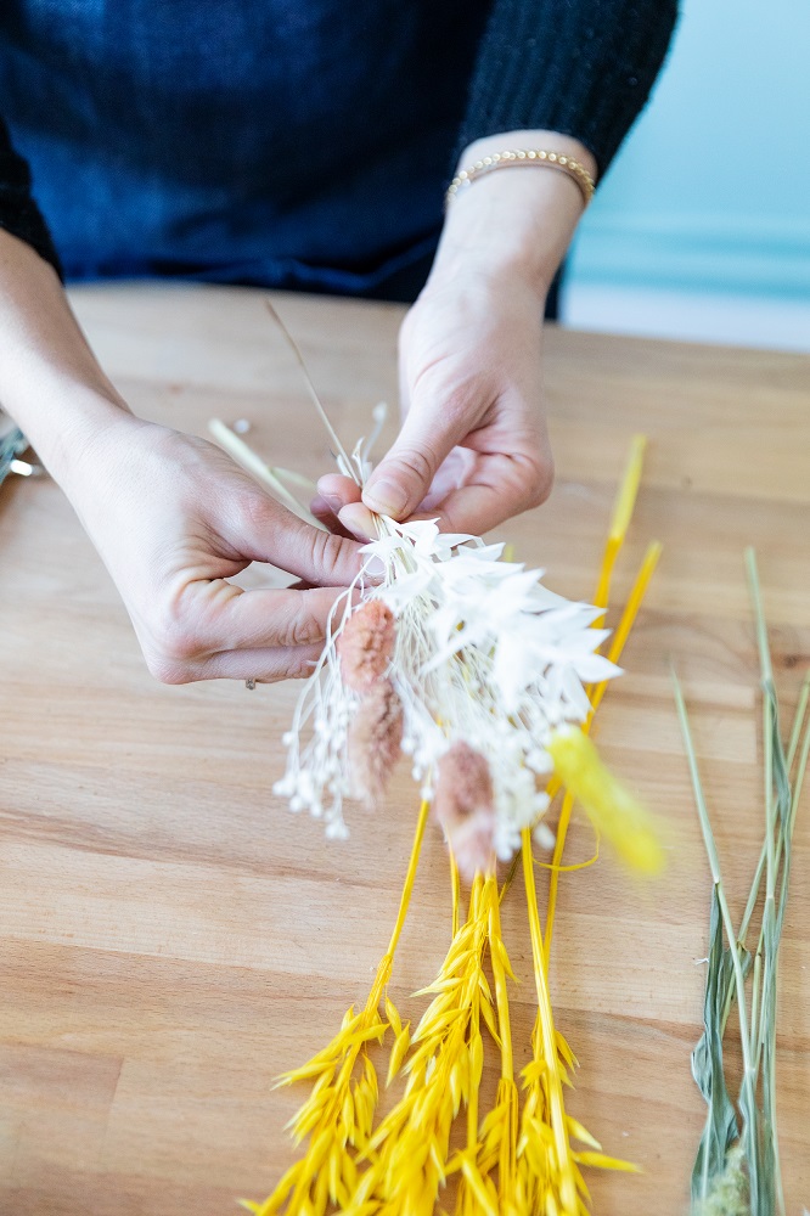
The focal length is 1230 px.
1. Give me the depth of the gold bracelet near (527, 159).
552 millimeters
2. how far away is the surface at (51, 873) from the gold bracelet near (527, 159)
365 millimeters
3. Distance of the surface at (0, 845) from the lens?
456 millimeters
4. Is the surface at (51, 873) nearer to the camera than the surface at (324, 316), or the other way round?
the surface at (51, 873)
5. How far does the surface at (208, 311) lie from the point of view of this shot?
667 millimeters
